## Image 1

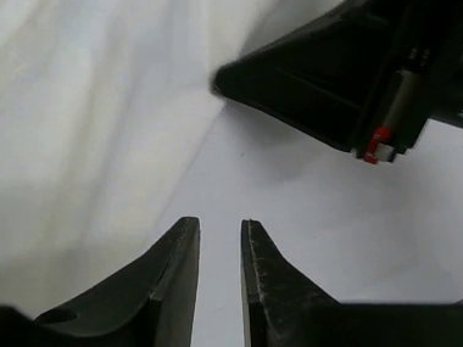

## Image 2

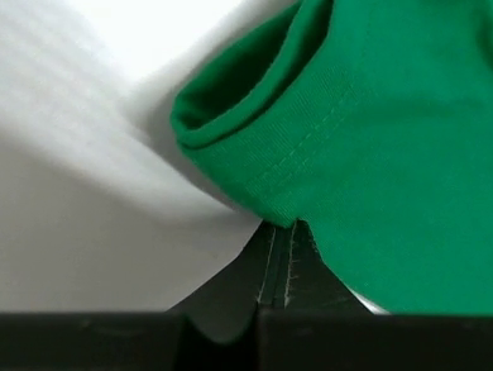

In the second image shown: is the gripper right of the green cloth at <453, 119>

No.

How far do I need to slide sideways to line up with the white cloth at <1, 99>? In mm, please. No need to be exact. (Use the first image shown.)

Left: 95 mm.

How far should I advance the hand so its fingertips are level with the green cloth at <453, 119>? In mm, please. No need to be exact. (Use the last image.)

About 44 mm.

